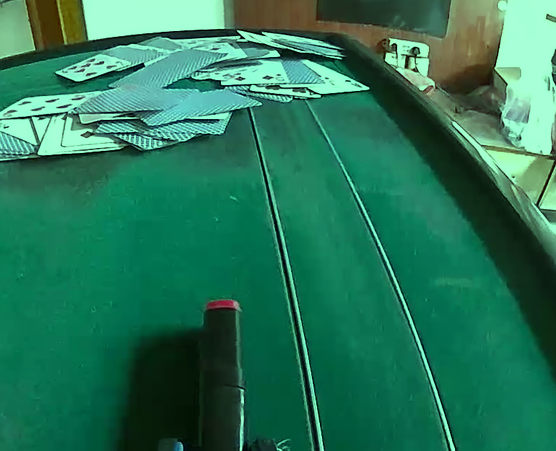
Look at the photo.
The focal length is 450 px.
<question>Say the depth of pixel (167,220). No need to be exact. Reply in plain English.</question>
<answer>From the look of it, pixel (167,220) is 211 millimetres from the camera.</answer>
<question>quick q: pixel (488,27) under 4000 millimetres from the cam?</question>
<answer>Yep.</answer>
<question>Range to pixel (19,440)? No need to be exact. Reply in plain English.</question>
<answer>Pixel (19,440) is at a depth of 115 millimetres.</answer>
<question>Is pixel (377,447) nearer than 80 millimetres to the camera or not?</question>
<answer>Nope.</answer>
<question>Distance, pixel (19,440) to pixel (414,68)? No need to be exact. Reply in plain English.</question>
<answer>Measured in 3D, the distance from pixel (19,440) to pixel (414,68) is 1767 millimetres.</answer>
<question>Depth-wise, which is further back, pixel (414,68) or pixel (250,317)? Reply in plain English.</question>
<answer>Of pixel (414,68) and pixel (250,317), the one farther from the camera is pixel (414,68).</answer>
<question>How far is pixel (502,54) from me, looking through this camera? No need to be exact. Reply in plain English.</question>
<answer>The distance from the camera to pixel (502,54) is 1640 millimetres.</answer>
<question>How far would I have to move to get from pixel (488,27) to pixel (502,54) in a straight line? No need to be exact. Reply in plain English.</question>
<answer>The Euclidean distance from pixel (488,27) to pixel (502,54) measures 143 millimetres.</answer>
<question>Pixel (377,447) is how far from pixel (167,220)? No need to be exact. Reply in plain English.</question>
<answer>Going straight from pixel (167,220) to pixel (377,447) covers 141 millimetres.</answer>
